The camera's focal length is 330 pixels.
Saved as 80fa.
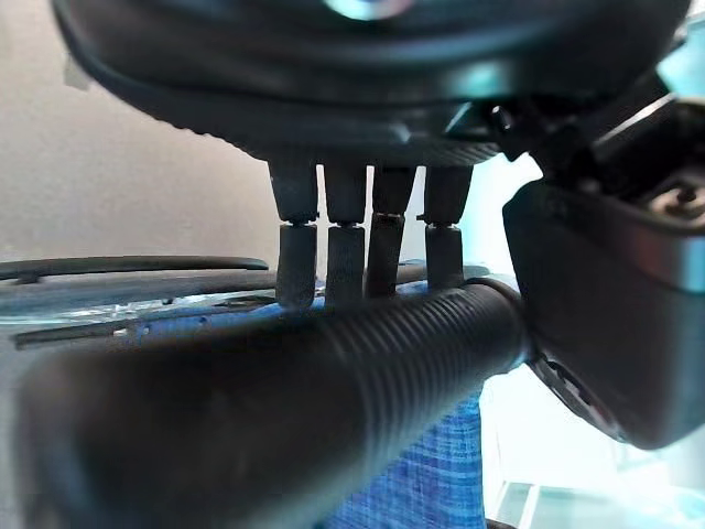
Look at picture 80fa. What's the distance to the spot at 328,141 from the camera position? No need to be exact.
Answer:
The estimated depth of the spot at 328,141 from the camera is 65 mm.
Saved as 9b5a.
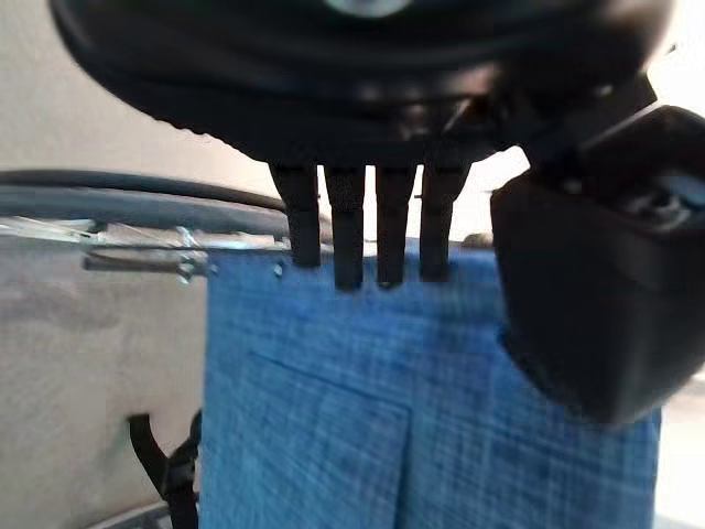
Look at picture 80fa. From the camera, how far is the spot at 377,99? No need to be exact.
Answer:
The range from the camera to the spot at 377,99 is 54 mm.
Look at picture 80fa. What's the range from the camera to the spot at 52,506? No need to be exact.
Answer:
The spot at 52,506 lies at roughly 32 mm from the camera.
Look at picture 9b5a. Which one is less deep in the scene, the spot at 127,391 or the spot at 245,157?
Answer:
Weighing the spot at 127,391 against the spot at 245,157 for camera distance, the nearer is the spot at 127,391.
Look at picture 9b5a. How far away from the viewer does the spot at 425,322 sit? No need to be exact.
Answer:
The camera's distance to the spot at 425,322 comes out to 151 mm.
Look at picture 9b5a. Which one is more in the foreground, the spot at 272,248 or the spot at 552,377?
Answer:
Out of the spot at 272,248 and the spot at 552,377, closest to the camera is the spot at 552,377.
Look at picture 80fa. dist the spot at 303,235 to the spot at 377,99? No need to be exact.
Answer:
Straight-line distance, the spot at 303,235 to the spot at 377,99: 84 mm.
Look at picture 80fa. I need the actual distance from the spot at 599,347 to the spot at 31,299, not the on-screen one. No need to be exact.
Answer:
The distance from the spot at 599,347 to the spot at 31,299 is 282 mm.
